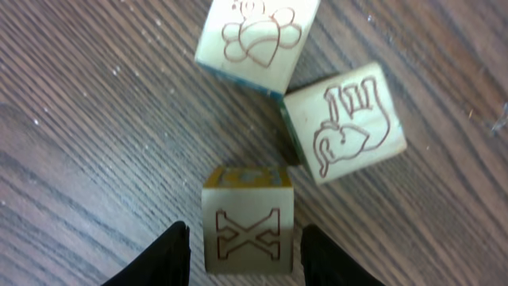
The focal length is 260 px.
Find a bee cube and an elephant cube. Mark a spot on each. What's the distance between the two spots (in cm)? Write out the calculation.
Bee cube: pixel (248, 201), depth ~ 8.3 cm
Elephant cube: pixel (344, 126), depth ~ 7.8 cm
Gap in the image plane ~ 3.8 cm
Depth gap = 8.3 - 7.8 = 0.5 cm
Total distance = sqrt(gap in the image plane**2 + depth gap**2) = sqrt(3.8**2 + 0.5**2) = 3.8 cm
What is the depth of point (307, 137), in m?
0.08
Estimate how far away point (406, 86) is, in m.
0.10
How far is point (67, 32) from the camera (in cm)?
10.5
